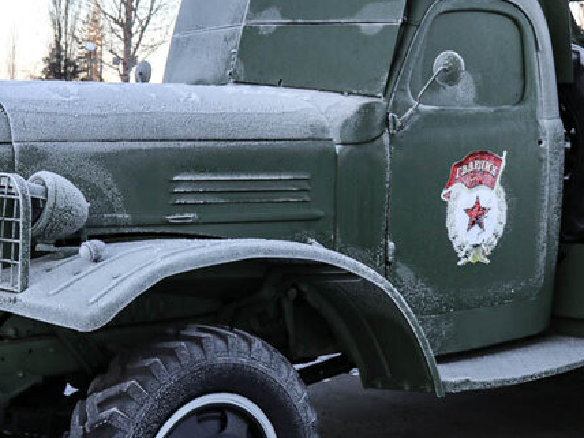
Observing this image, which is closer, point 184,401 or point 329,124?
point 184,401

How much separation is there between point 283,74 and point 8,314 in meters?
1.56

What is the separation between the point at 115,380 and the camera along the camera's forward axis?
11.8 ft

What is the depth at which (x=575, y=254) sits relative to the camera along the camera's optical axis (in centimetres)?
529

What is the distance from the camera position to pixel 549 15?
207 inches

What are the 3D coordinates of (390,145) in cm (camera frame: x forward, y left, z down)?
(449, -38, -29)

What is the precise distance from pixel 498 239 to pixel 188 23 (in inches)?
71.5

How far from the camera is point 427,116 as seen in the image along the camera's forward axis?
4.58 m

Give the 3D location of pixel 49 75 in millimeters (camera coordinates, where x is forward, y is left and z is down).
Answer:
(33762, 6931, -4134)

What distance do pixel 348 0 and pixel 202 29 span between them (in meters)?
0.89

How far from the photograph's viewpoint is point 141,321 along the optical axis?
162 inches

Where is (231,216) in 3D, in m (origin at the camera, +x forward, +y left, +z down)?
(4.16, 0.21, -0.01)

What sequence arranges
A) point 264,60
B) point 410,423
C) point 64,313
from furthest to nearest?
point 410,423 → point 264,60 → point 64,313

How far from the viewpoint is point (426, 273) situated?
4625 mm

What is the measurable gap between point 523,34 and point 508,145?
20.1 inches

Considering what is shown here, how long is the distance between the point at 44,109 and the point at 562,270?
101 inches

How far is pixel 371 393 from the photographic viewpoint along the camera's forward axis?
22.2ft

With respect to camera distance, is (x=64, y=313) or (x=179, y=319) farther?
(x=179, y=319)

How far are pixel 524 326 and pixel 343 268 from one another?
61.8 inches

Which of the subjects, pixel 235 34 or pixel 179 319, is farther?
pixel 235 34

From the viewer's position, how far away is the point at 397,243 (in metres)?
4.53

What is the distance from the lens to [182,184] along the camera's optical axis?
13.4 ft

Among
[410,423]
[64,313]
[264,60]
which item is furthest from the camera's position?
[410,423]
